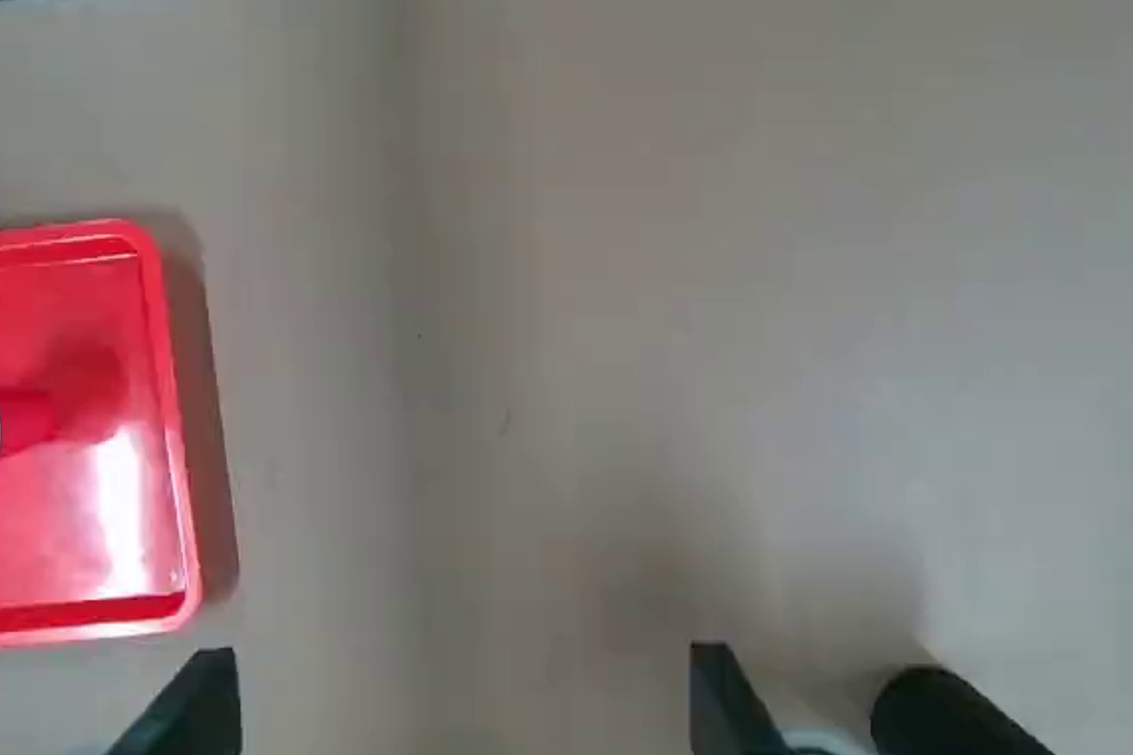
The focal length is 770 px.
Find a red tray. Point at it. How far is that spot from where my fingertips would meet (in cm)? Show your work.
Where the fingertips would meet: pixel (471, 650), depth ≈ 15.6 cm
Red tray: pixel (66, 545), depth ≈ 64.1 cm
Ahead = object depth − fingertip depth = 64.1 − 15.6 = 48.5 cm
Right of the fingertips ≈ -36.6 cm
Down from the fingertips ≈ 8.4 cm
Total distance = √(ahead² + right² + down²) = √(48.5² + (-36.6)² + 8.4²) = 61.3 cm
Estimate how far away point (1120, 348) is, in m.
0.600
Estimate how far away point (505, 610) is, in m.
0.632
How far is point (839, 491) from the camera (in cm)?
61.6
